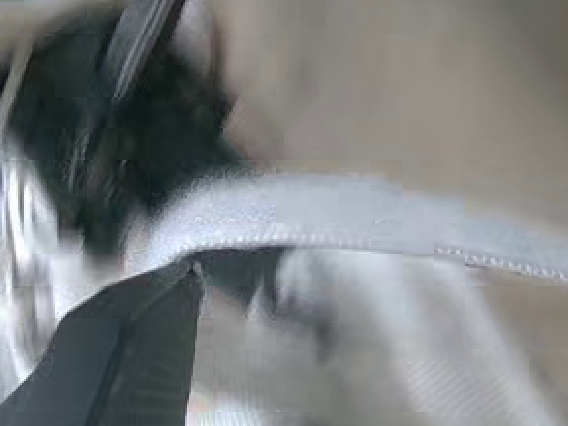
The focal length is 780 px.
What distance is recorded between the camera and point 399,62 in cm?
24.7

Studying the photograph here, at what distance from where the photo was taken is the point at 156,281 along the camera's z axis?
93 mm

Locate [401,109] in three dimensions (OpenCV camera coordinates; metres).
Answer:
(0.037, -0.032, 0.242)

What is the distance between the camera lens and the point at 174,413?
0.09 metres

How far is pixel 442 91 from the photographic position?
8.82 inches

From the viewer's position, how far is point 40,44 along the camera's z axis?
0.22m

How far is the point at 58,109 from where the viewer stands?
0.720 feet

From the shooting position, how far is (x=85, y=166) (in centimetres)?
22.1

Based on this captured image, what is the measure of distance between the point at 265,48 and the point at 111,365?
0.916 ft

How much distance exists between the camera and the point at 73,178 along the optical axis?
22.3cm

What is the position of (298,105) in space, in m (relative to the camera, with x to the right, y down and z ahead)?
(0.006, -0.041, 0.305)

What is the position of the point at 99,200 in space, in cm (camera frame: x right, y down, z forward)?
(-5.2, -0.4, 22.8)

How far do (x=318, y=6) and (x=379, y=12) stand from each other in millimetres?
44

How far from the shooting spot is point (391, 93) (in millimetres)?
249

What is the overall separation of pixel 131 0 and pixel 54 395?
166mm
